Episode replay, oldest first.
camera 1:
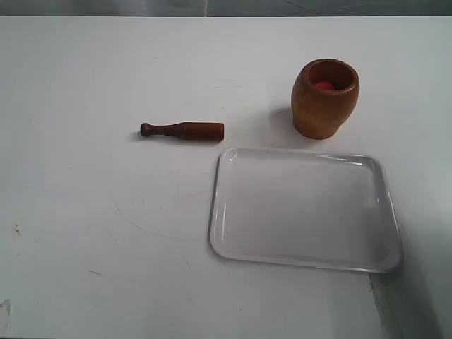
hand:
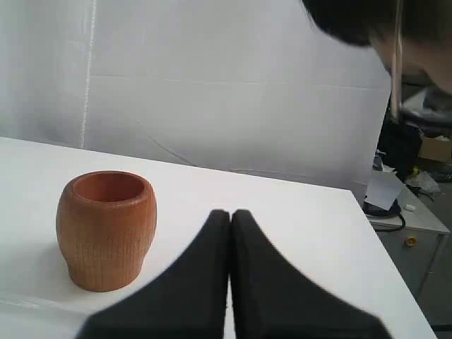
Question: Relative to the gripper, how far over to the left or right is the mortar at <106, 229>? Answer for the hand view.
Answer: 11.8cm to the left

